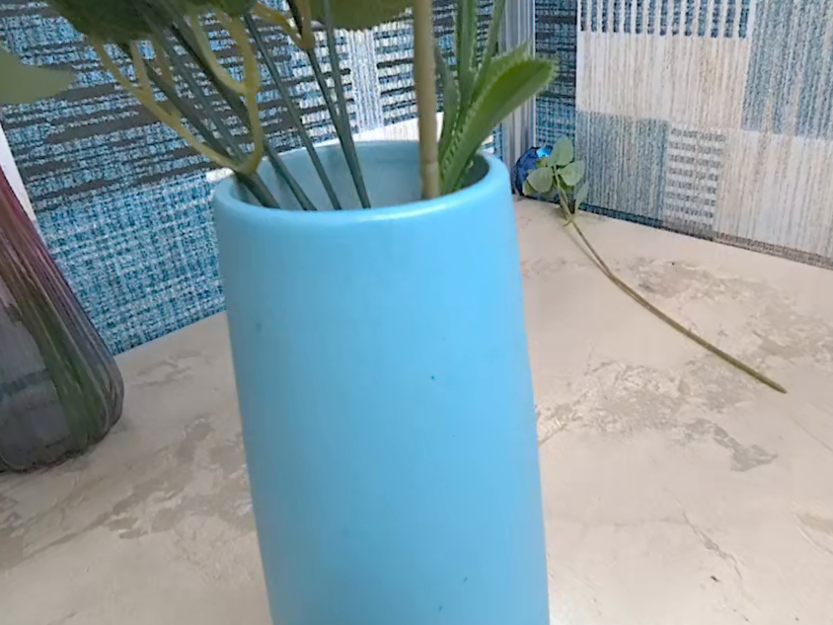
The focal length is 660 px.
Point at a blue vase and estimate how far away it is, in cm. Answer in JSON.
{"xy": [372, 303], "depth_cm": 14.2}
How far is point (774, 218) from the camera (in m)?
0.73
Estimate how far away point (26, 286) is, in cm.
40.3
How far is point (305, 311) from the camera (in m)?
0.14
